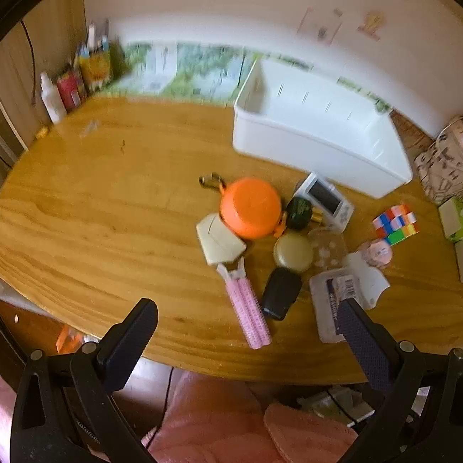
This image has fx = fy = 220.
Laying a cloth over one half of the frame, right or left, which half leaves the colour cube at (396, 224) uncovered?
1. left
2. right
-> 1.
Which direction word would guide someone correctly about where the black charger is relative to the colour cube at (396, 224), right or left?
1. right
2. left
-> 2.
